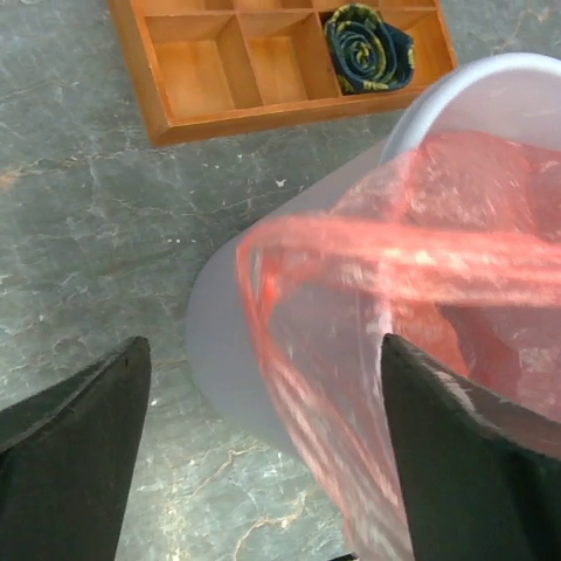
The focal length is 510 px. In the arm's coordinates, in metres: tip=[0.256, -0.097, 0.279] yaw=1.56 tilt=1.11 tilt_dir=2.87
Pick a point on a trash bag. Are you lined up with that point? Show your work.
Trash bag: pixel (555, 268)
Where the gripper would land if lowered vertically: (100, 359)
Error right in the image: about 0.109 m
Error up in the image: about 0.029 m
Image right, in the arm's axes = (cos(yaw), sin(yaw)) = (cos(1.56), sin(1.56)) = (0.011, 1.000)
Image up, in the arm's axes = (-sin(yaw), cos(yaw)) = (-1.000, 0.011)
Move = error right * image right + error up * image up = 0.109 * (0.011, 1.000) + 0.029 * (-1.000, 0.011) = (-0.028, 0.109) m
Goal = tip + move = (0.256, -0.097) + (-0.028, 0.109) = (0.228, 0.012) m
Length of the move = sqrt((-0.028)^2 + 0.109^2) = 0.113 m
Lined up (within 0.02 m)? 0.113 >= 0.02, so no
